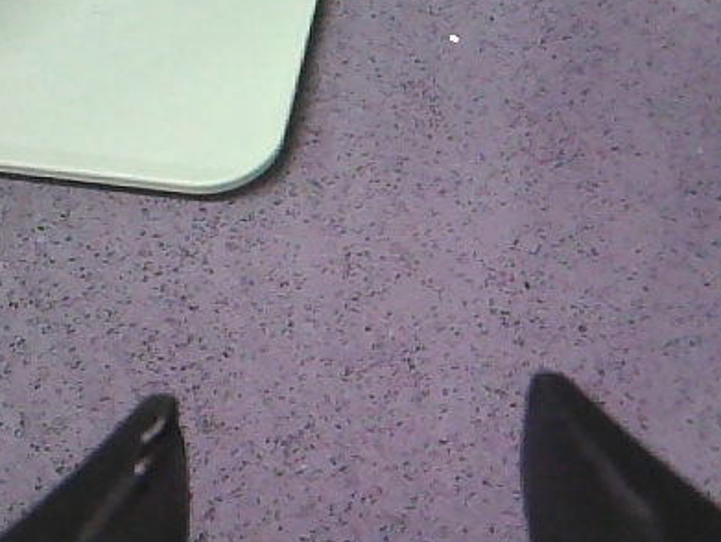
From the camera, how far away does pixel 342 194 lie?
1.279 ft

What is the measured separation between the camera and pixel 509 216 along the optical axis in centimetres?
38.4

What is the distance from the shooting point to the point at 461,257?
0.373 m

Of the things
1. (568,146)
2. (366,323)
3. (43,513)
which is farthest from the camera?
(568,146)

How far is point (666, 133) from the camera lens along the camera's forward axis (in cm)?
41.0

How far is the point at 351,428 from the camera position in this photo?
33.3 centimetres

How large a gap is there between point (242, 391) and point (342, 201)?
95mm

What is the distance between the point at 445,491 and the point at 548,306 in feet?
0.281

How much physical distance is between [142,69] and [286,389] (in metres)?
0.181

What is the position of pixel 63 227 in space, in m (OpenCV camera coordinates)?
(-0.124, -0.018, 0.379)

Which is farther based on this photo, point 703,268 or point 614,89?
point 614,89

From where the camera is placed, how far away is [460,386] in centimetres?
34.2

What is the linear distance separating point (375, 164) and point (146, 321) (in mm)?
120

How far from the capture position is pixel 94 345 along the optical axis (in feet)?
1.149

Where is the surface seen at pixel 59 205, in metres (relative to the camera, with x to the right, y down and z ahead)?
(-0.128, -0.028, 0.385)

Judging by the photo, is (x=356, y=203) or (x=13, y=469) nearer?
(x=13, y=469)

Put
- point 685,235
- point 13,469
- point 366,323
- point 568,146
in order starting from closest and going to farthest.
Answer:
point 13,469, point 366,323, point 685,235, point 568,146

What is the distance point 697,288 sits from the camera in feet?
1.200

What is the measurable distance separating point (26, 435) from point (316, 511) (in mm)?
108

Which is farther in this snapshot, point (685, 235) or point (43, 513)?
point (685, 235)

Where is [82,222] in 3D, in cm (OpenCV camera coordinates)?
(-11.7, -2.1, 38.1)

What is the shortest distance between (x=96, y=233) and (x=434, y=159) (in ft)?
0.487

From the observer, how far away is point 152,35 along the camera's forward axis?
17.29 inches
